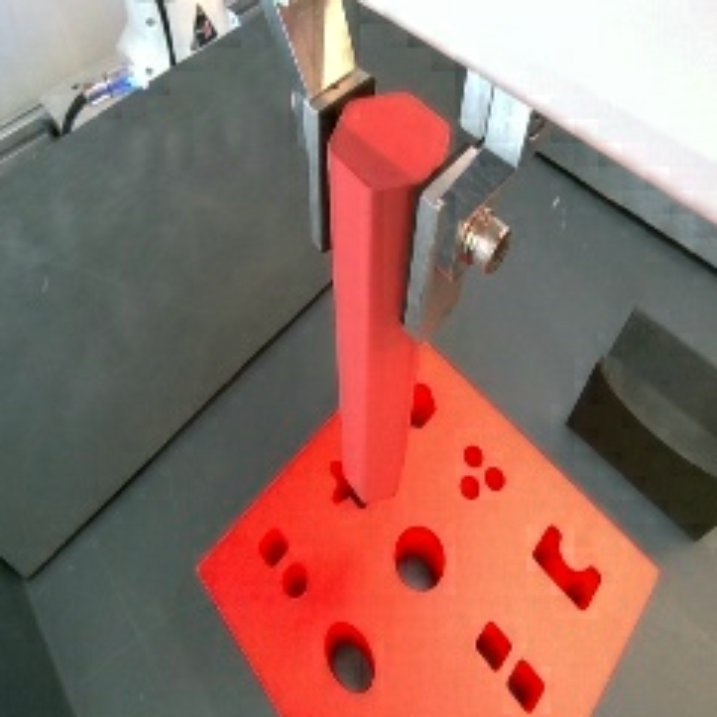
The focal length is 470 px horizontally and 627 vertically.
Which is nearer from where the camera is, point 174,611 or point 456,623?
point 456,623

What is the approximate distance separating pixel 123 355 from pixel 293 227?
18.7cm

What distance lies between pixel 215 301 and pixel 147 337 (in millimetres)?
66

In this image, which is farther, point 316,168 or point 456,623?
point 456,623

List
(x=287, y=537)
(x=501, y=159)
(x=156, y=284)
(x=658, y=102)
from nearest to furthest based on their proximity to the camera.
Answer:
(x=658, y=102), (x=501, y=159), (x=287, y=537), (x=156, y=284)

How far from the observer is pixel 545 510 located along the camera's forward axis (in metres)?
0.341

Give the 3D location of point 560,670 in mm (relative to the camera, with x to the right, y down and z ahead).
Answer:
(128, 149, 294)

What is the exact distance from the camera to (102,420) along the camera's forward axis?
1.299 feet

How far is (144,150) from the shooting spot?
1.326ft

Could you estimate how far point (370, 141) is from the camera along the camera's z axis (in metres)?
0.123

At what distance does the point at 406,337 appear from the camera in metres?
0.159

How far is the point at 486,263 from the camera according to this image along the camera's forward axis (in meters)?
0.114

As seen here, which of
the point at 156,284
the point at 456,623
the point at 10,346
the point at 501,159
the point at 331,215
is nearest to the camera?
the point at 501,159

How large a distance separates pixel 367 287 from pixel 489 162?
0.043m

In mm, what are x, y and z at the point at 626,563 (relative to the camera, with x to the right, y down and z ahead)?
(185, 107, 322)

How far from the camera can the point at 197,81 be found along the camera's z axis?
1.398 ft

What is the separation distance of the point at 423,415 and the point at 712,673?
0.249 meters

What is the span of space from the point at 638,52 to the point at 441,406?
1.066ft

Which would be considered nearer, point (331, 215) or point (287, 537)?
point (331, 215)

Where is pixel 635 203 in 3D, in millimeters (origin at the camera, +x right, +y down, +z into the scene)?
(327, -137, 552)

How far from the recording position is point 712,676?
0.335m

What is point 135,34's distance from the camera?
0.539 metres
